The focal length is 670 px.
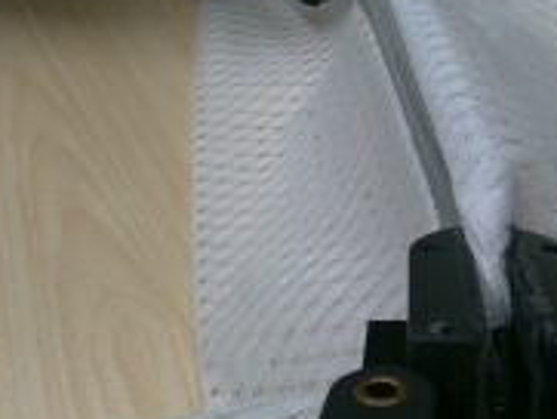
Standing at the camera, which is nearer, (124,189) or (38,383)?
(38,383)

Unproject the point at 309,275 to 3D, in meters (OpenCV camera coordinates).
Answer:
(0.009, 0.017, 0.176)

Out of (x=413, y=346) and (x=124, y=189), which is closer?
(x=413, y=346)

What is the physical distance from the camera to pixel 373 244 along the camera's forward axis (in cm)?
16.9

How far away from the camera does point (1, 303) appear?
204mm

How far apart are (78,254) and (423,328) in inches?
6.05

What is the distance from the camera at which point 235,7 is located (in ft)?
0.92

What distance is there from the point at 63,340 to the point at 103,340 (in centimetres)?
1.1

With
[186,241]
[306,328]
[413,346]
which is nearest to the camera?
[413,346]

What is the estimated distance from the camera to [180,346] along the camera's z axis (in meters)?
0.18

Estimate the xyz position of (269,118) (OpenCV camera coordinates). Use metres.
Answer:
(-0.002, -0.030, 0.231)

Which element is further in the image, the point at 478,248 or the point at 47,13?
the point at 47,13

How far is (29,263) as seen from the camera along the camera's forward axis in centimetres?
21.2

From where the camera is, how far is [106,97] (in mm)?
260

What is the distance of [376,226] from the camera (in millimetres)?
172

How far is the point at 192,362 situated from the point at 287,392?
0.03 meters

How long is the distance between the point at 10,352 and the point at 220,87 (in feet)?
0.36

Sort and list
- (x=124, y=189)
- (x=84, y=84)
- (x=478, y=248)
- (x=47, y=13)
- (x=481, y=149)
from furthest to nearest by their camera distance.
(x=47, y=13) > (x=84, y=84) > (x=124, y=189) > (x=481, y=149) > (x=478, y=248)

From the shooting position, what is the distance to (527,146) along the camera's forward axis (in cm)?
13.1

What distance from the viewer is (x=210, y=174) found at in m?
0.22

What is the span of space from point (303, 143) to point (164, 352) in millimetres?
78

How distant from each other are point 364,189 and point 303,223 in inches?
0.82

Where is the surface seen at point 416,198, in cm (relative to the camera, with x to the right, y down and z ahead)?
(3.3, -0.3, 15.7)
